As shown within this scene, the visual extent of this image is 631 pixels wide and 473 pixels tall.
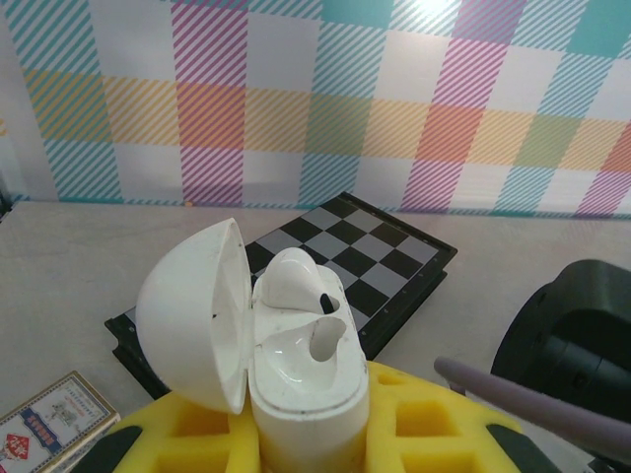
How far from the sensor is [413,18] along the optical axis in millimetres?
486

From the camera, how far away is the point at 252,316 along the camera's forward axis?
0.077m

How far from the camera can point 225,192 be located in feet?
1.945

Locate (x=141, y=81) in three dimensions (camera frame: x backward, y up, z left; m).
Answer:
(-0.484, 0.197, 0.212)

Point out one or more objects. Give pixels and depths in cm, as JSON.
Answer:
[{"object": "glossy white earbud", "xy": [294, 279], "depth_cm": 7.9}, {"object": "smooth white plastic charging case", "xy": [302, 394], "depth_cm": 5.9}]

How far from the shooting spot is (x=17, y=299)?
390mm

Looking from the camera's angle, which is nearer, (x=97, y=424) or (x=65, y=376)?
(x=97, y=424)

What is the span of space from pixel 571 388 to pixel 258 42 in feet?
1.569

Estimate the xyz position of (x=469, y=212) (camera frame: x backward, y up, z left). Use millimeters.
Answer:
(-682, 45, -282)

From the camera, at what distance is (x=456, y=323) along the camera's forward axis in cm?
44.1

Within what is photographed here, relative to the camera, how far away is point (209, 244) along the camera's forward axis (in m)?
0.073

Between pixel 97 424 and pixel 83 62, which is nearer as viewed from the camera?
pixel 97 424

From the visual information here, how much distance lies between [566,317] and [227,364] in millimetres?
129

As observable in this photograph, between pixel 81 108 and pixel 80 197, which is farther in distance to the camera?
pixel 80 197

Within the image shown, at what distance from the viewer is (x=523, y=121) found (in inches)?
23.36

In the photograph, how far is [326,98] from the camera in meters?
0.531

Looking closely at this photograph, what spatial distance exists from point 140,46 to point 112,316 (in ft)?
1.046

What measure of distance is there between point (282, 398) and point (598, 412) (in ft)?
0.444
